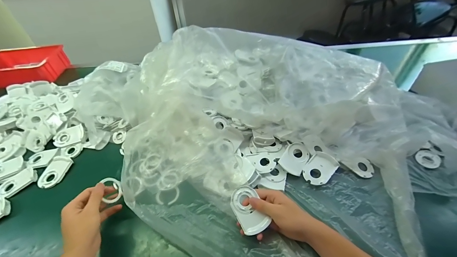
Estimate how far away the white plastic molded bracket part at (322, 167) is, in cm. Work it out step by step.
Endpoints: (331, 155), (310, 183)
True size ≈ 7.9 cm
Size in the image = √((331 - 310)² + (183 - 155)²) = 35 px
Focal length ≈ 200 px
Depth = focal length × true size / size in the image = 200 × 7.9 / 35 = 45.1 cm
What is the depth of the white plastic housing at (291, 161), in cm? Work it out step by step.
Endpoints: (303, 145), (286, 171)
True size ≈ 7.7 cm
Size in the image = √((303 - 286)² + (171 - 145)²) = 31 px
Depth = focal length × true size / size in the image = 200 × 7.7 / 31 = 49.7 cm
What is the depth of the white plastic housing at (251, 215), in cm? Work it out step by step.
Endpoints: (237, 188), (261, 232)
True size ≈ 9.4 cm
Size in the image = √((261 - 237)² + (232 - 188)²) = 50 px
Depth = focal length × true size / size in the image = 200 × 9.4 / 50 = 37.6 cm
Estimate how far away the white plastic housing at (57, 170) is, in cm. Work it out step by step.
Endpoints: (65, 156), (43, 188)
True size ≈ 10.0 cm
Size in the image = √((65 - 43)² + (188 - 156)²) = 39 px
Depth = focal length × true size / size in the image = 200 × 10.0 / 39 = 51.3 cm
